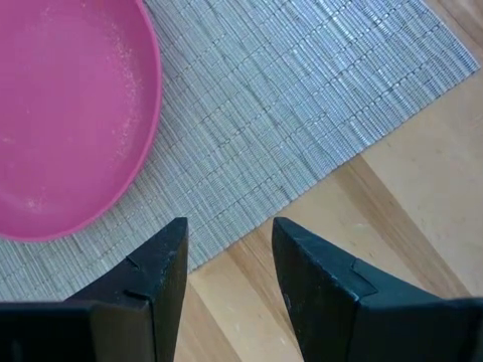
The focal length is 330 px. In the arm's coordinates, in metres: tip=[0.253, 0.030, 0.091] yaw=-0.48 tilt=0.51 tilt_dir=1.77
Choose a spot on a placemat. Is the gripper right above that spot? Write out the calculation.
Placemat: pixel (299, 75)
Spot straight below the gripper: (275, 214)
Gap right in the image ≈ 0.015 m
Gap up in the image ≈ 0.082 m
Image right, in the arm's axes = (cos(yaw), sin(yaw)) = (cos(-0.48), sin(-0.48)) = (0.887, -0.462)
Image up, in the arm's axes = (-sin(yaw), cos(yaw)) = (0.462, 0.887)
Move = gap right * image right + gap up * image up = 0.015 * (0.887, -0.462) + 0.082 * (0.462, 0.887) = (0.051, 0.066) m
Goal = tip + move = (0.253, 0.030) + (0.051, 0.066) = (0.304, 0.096) m
Length of the move = sqrt(0.051^2 + 0.066^2) = 0.083 m
Lined up (within 0.02 m)? 0.083 >= 0.02, so no
